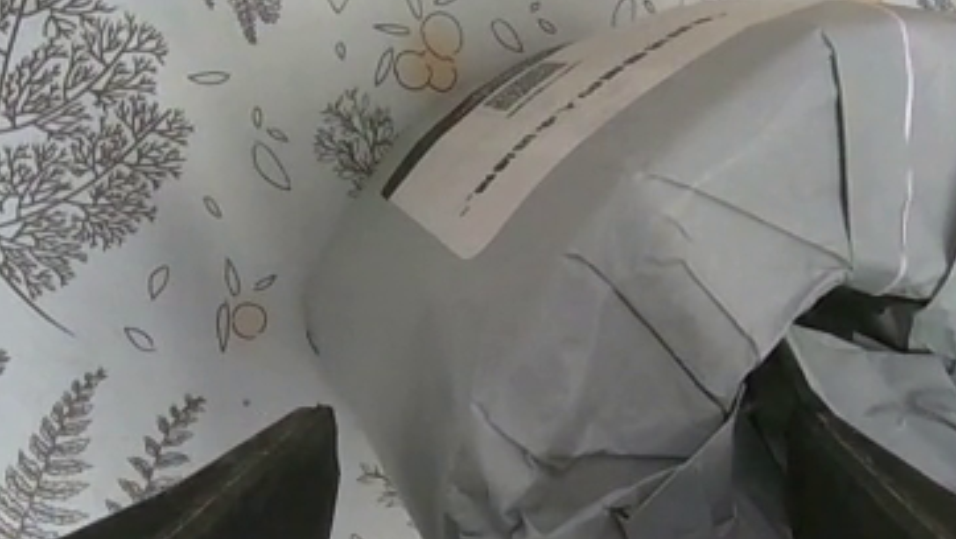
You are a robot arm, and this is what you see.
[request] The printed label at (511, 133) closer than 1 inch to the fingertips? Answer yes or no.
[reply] no
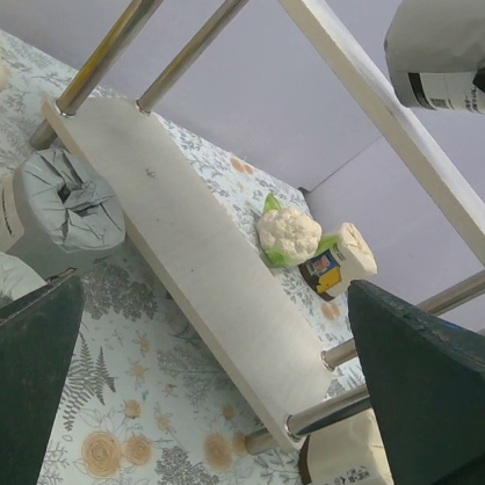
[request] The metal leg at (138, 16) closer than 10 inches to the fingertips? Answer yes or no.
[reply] no
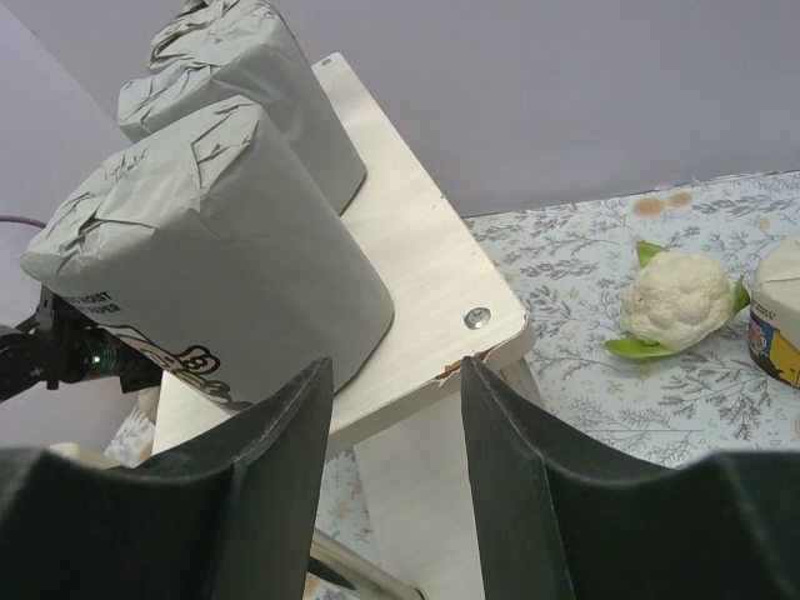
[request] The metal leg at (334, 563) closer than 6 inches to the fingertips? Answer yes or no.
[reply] no
